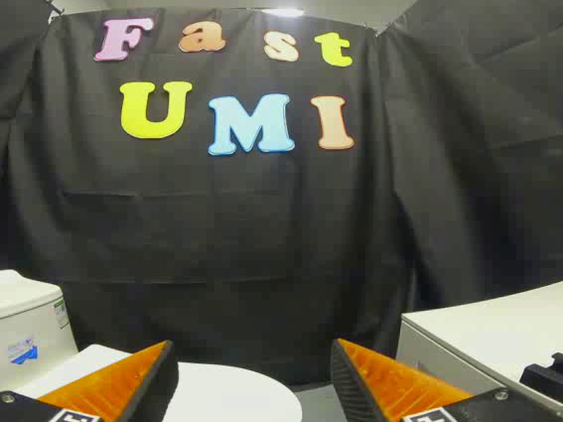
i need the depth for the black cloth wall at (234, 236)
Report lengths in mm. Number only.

1205

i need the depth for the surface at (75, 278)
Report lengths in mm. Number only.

1016

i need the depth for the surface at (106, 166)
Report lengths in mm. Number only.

1139

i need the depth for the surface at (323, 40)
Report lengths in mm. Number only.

1541

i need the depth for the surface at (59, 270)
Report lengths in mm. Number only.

999

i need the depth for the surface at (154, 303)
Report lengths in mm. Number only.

1082

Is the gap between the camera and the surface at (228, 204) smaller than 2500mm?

Yes

